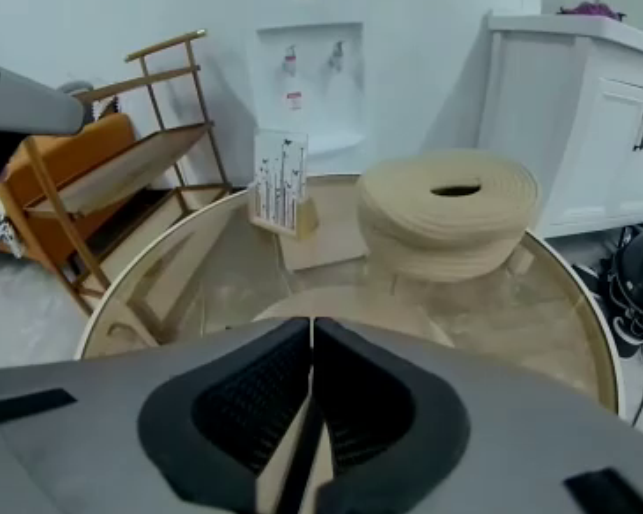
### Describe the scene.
A gripper with black fingers points toward a round glass table holding a thick tan roll and a small card with a dark plant-like pattern in a stand. Behind the table are a white wall with a recessed valve box and a white cabinet. A shelved wooden cart and something orange are on the left.

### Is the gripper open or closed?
Closed, or nearly so

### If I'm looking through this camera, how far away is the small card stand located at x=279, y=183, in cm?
34.9 cm.

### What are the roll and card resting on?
They are on a round glass table with a light-colored rim.

